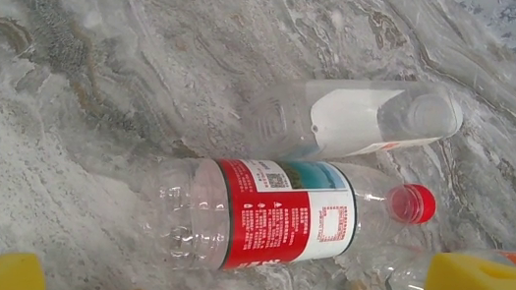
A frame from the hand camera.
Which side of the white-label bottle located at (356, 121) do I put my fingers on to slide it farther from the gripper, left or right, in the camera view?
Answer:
Left
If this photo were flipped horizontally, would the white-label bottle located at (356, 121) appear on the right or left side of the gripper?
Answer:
Left
